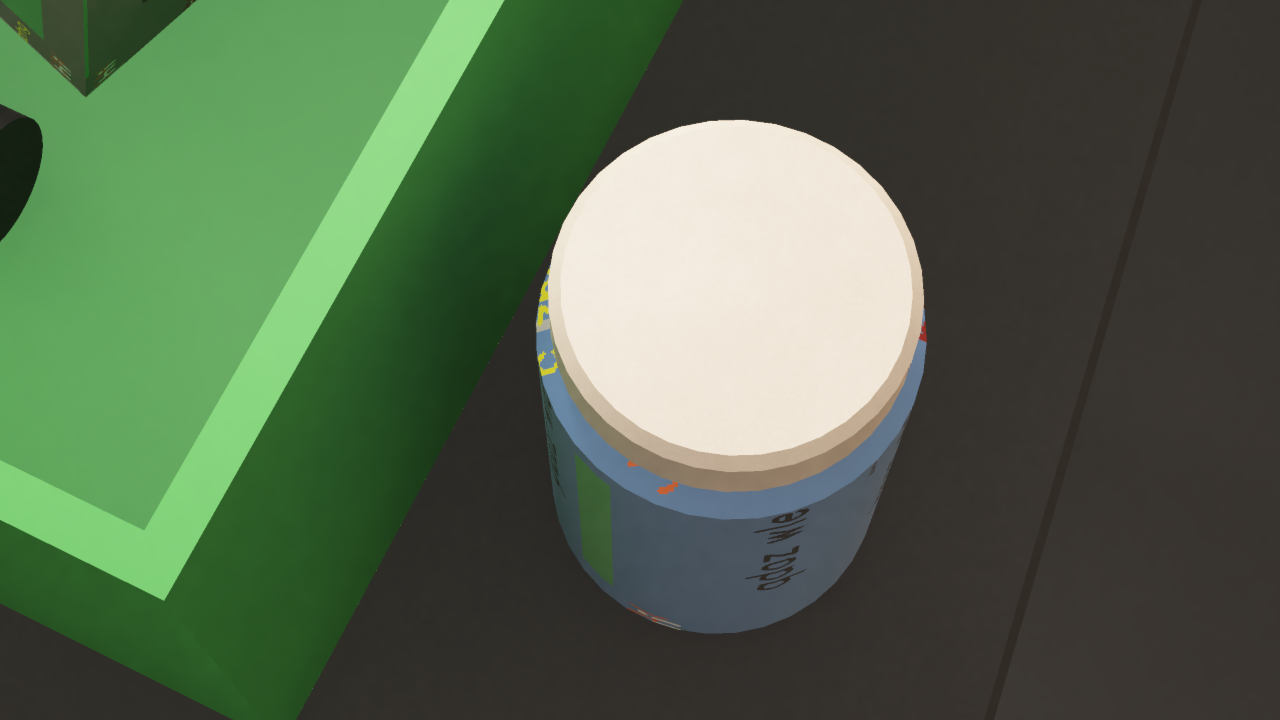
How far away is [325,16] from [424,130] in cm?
14.6

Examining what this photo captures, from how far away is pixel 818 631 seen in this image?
0.455m

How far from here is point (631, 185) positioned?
0.366m

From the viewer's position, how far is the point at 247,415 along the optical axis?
34.3cm

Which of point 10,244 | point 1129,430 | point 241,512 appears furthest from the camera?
point 1129,430

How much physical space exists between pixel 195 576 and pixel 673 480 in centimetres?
7.5

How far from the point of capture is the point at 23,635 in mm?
454

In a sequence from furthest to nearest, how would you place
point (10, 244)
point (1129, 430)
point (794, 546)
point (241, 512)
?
point (1129, 430)
point (10, 244)
point (794, 546)
point (241, 512)

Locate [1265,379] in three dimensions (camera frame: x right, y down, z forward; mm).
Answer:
(324, 10, 1213)

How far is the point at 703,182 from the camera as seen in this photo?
0.367m

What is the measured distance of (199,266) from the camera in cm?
47.6

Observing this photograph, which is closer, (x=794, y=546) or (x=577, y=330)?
(x=577, y=330)

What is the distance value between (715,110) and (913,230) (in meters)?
0.049

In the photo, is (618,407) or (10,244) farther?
(10,244)

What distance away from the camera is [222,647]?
0.375 metres

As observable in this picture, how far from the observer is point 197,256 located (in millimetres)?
477

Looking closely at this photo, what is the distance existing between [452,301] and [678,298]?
72 millimetres

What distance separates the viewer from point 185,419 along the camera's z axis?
465 millimetres

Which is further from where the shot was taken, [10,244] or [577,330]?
[10,244]

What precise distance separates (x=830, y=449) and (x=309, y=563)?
10.2 cm

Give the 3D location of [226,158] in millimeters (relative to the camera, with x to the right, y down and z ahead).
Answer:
(-86, -42, 484)

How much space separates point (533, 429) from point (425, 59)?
0.123 meters

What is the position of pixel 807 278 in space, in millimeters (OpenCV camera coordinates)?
(26, -13, 361)
